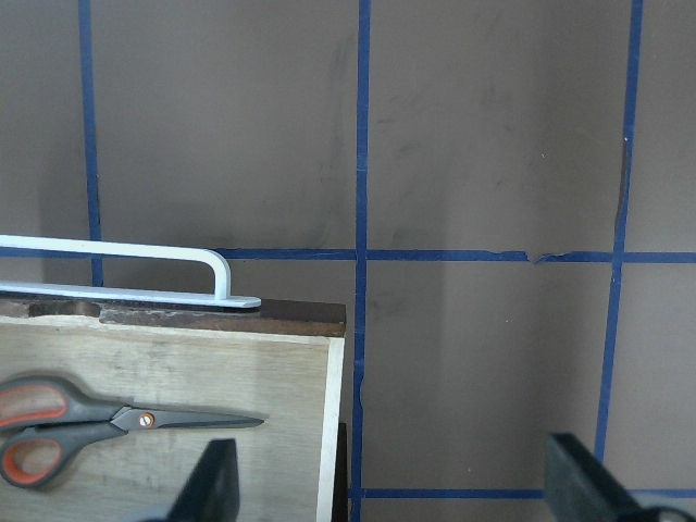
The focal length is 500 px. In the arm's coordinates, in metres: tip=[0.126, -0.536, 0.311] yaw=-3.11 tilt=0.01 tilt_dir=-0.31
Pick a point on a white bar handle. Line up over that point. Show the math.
White bar handle: pixel (121, 249)
Where the gripper would land: (366, 293)
Error right in the image ≈ -0.153 m
Error up in the image ≈ 0.055 m
Image right, in the arm's axes = (cos(yaw), sin(yaw)) = (cos(-3.11), sin(-3.11)) = (-1.000, -0.032)
Image up, in the arm's axes = (-sin(yaw), cos(yaw)) = (0.032, -1.000)
Move = error right × image right + error up × image up = -0.153 × (-1.000, -0.032) + 0.055 × (0.032, -1.000) = (0.155, -0.050) m
Goal = tip + move = (0.126, -0.536) + (0.155, -0.050) = (0.281, -0.586) m
Length of the move = √(0.155² + (-0.050)²) = 0.163 m
Lined up before moving (within 0.02 m)? 0.163 ≥ 0.02, so no
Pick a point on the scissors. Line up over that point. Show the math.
Scissors: pixel (65, 424)
Where the gripper would land: (366, 293)
Error right in the image ≈ -0.213 m
Error up in the image ≈ -0.069 m
Image right, in the arm's axes = (cos(yaw), sin(yaw)) = (cos(-3.11), sin(-3.11)) = (-1.000, -0.032)
Image up, in the arm's axes = (-sin(yaw), cos(yaw)) = (0.032, -1.000)
Move = error right × image right + error up × image up = -0.213 × (-1.000, -0.032) + (-0.069) × (0.032, -1.000) = (0.211, 0.076) m
Goal = tip + move = (0.126, -0.536) + (0.211, 0.076) = (0.337, -0.460) m
Length of the move = √(0.211² + 0.076²) = 0.224 m
Lined up before moving (within 0.02 m)? 0.224 ≥ 0.02, so no
